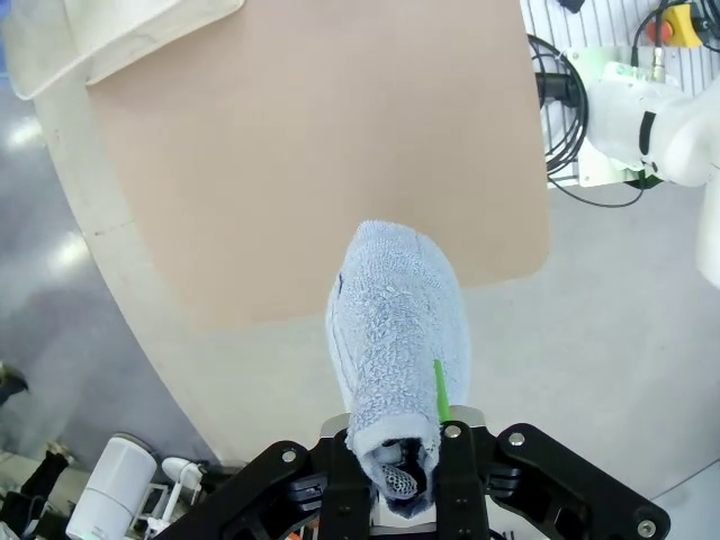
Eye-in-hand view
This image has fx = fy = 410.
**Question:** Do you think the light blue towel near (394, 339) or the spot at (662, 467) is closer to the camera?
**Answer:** Closer: the light blue towel near (394, 339)

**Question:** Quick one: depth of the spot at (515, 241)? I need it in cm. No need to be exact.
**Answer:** Its depth is about 54 cm.

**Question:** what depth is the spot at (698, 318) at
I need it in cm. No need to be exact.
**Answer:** 161 cm from the camera.

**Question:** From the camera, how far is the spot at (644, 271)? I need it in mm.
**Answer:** 1499 mm or so.

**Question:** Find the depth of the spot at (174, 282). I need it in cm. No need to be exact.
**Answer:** I'd say 62 cm.

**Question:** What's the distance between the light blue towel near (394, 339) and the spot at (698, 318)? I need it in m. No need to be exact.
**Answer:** I get 2.32 m.

